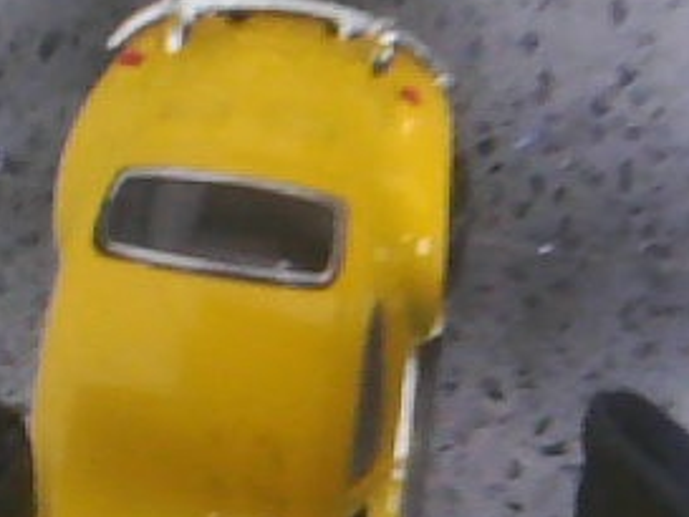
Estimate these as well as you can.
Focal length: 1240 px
distance camera to the beetle at (243,424) (cm): 11.9
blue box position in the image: No blue box in view
